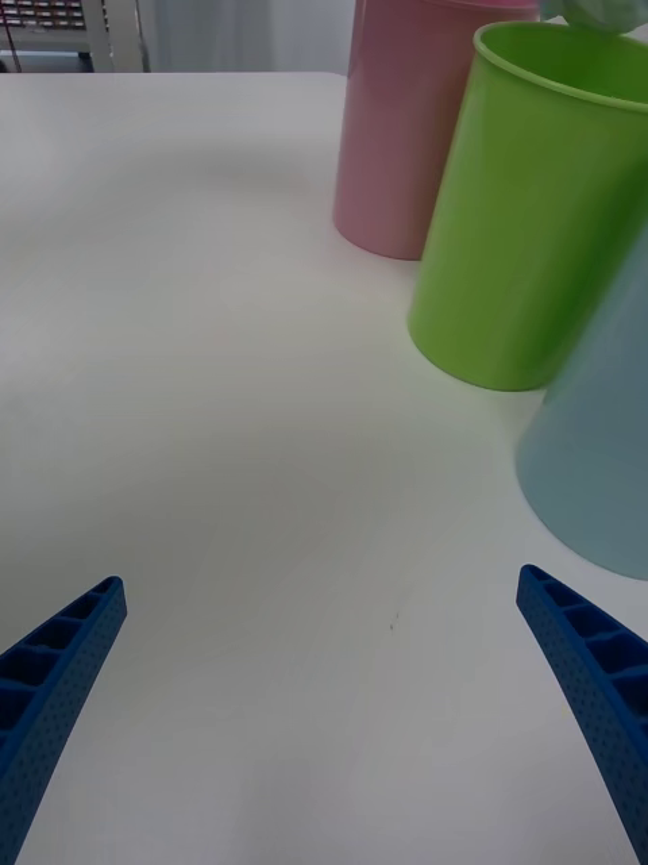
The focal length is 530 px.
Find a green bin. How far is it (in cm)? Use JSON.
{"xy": [547, 169], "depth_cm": 31.5}
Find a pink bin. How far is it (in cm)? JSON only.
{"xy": [405, 85], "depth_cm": 42.9}
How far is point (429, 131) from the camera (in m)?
0.45
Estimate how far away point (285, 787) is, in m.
0.25
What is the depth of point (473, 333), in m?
0.41
